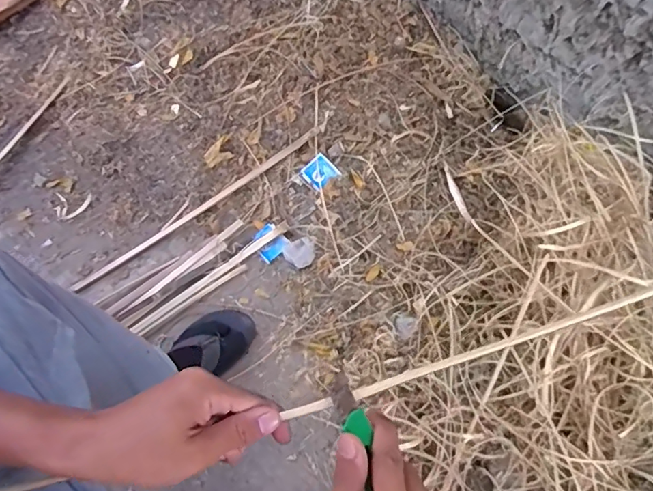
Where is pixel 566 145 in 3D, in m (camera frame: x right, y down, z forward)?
(0.382, -0.159, 0.793)

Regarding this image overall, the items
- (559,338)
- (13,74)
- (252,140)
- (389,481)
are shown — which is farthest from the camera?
(13,74)

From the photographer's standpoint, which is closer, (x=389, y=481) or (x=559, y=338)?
(x=389, y=481)

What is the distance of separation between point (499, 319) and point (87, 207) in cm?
80.0

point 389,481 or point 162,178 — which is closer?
point 389,481

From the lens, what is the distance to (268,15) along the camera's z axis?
3.528ft

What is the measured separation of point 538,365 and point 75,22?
1195mm

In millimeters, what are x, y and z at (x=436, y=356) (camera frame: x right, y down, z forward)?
(185, 188, 833)

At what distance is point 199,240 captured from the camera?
957mm

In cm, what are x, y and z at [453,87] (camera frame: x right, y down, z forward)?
(26.0, -32.5, 102.0)

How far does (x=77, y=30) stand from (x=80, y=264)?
0.569 meters

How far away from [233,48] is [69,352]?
2.618 feet

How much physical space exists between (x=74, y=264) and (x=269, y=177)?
0.407 metres

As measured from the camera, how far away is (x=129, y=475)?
1.004 ft

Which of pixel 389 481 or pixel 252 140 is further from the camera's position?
pixel 252 140

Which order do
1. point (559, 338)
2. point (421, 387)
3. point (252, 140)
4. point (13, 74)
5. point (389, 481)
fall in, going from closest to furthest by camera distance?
point (389, 481) < point (559, 338) < point (421, 387) < point (252, 140) < point (13, 74)

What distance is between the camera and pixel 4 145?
1050 mm

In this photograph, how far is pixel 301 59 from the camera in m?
1.045

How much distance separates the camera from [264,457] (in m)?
0.775

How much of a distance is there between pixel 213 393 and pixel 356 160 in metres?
0.709

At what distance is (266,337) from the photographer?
34.19 inches

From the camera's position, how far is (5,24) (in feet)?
3.820

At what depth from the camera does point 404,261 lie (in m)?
0.885
